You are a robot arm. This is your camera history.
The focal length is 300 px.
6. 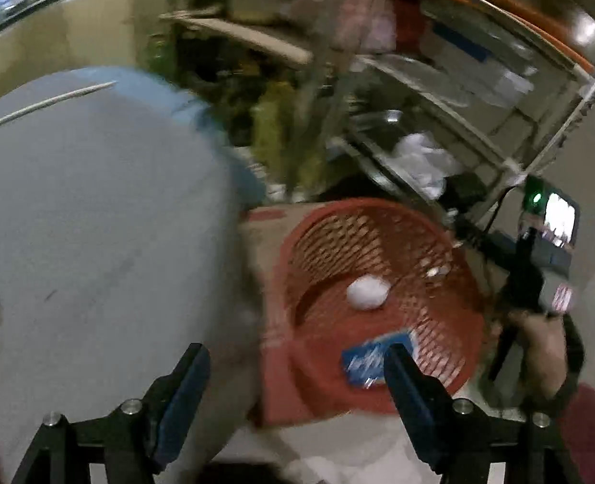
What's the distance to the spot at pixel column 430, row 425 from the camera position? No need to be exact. ~6 centimetres.
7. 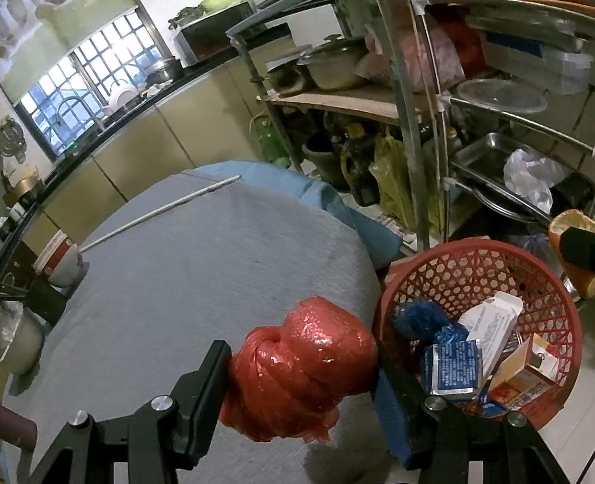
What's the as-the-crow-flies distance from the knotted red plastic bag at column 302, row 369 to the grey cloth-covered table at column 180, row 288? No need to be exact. ~32 centimetres.
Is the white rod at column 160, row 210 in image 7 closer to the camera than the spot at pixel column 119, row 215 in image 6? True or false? False.
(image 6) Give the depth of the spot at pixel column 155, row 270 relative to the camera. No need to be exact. ~19 centimetres.
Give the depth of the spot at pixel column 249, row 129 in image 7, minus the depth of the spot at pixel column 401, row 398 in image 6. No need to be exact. 149 centimetres.
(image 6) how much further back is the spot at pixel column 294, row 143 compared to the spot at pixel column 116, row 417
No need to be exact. ~53 centimetres.
